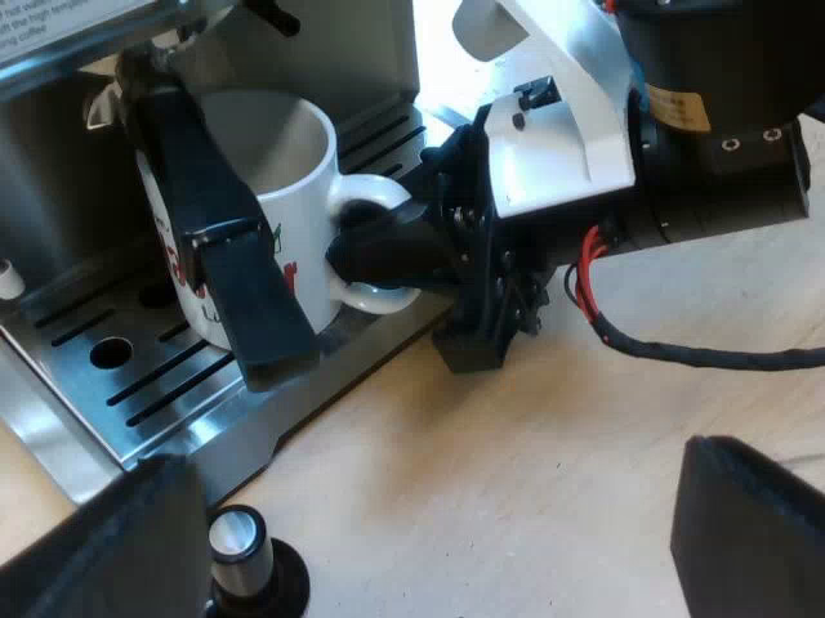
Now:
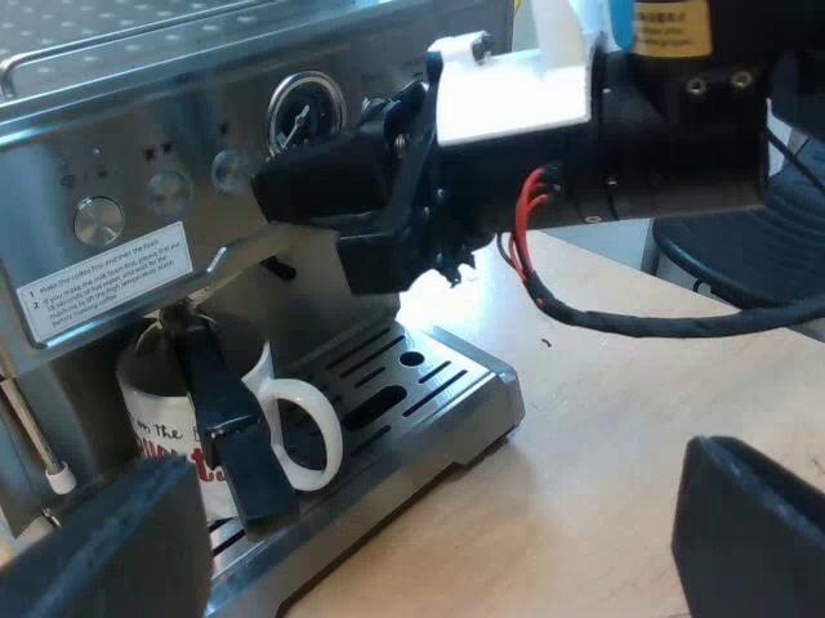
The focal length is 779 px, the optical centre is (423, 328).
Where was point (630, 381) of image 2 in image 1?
hidden
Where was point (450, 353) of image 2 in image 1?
hidden
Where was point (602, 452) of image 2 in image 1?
[650, 276]
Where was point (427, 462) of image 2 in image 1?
hidden
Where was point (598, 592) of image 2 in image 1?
[642, 435]
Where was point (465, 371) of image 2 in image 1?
hidden
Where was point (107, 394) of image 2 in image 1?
[57, 178]
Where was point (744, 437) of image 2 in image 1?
[813, 264]
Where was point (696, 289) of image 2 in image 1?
hidden
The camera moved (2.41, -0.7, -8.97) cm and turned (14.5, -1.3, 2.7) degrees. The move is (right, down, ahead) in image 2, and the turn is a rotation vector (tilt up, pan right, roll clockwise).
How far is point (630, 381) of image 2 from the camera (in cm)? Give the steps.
Match in image 1: hidden, so can't triangulate
Depth ~ 64.4 cm
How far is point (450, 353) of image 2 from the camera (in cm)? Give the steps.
Match in image 1: hidden, so can't triangulate
Depth ~ 58.3 cm
